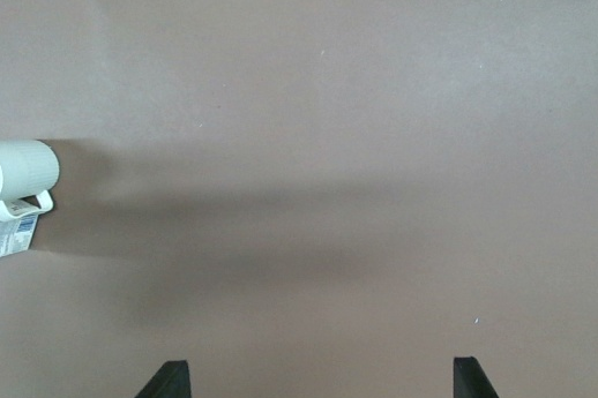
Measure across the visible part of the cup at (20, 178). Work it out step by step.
Real span ~ 9.9 cm
Endpoints: (20, 141), (20, 217)
Span in pixels = 217 - 141 = 76 px
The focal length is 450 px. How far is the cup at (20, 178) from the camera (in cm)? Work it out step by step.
Distance from the camera = focal length * real span / span in pixels = 450 * 9.9 / 76 = 58.6 cm
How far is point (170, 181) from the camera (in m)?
0.609
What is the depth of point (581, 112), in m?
0.525
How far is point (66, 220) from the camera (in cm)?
64.1
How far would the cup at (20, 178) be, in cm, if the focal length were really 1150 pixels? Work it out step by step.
Distance from the camera = focal length * real span / span in pixels = 1150 * 9.9 / 76 = 149.8 cm
